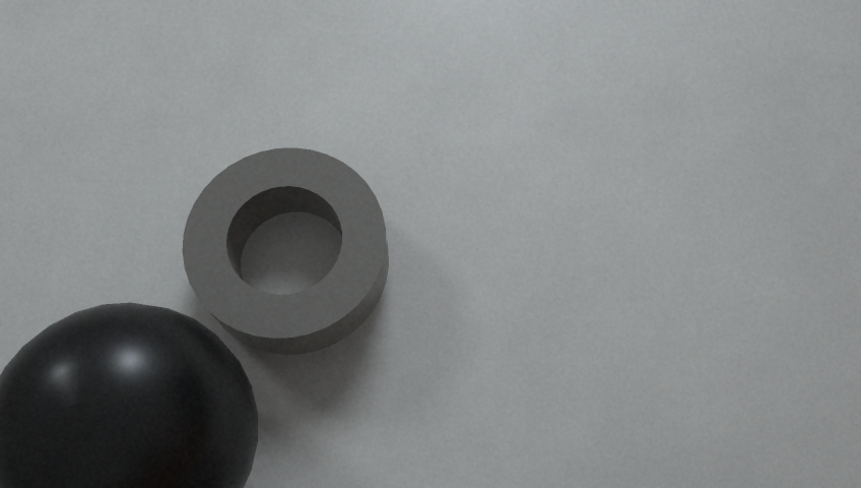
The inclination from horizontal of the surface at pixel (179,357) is 48 degrees.
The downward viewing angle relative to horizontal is 70 degrees.
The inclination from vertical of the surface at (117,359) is 67 degrees.
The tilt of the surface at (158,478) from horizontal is 38 degrees.
